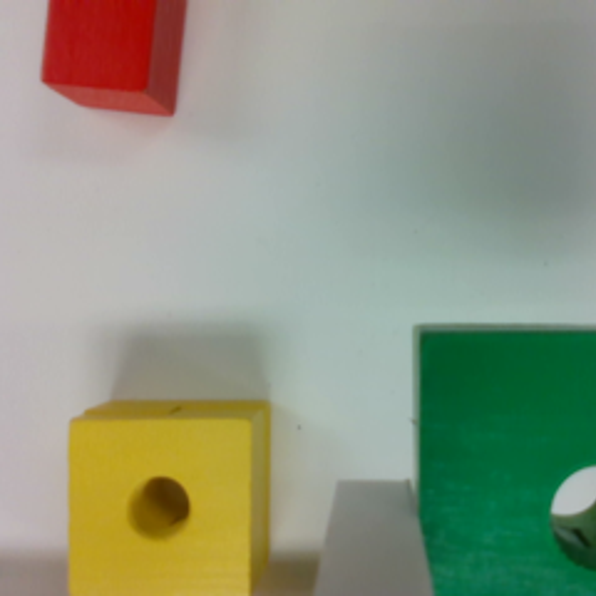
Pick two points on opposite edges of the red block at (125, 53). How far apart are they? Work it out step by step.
Actual span ≈ 3.6 cm
Edge pixels: (46, 46), (180, 59)
Span in pixels = √((180 - 46)² + (59 - 46)²) = 135 px
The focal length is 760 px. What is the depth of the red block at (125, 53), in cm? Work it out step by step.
Depth = focal length × actual span / span in pixels = 760 × 3.6 / 135 = 20.3 cm
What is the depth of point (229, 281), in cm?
22.7
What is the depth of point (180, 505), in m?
0.22
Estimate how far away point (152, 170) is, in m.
0.23
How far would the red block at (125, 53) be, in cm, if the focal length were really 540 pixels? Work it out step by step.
Depth = focal length × actual span / span in pixels = 540 × 3.6 / 135 = 14.4 cm
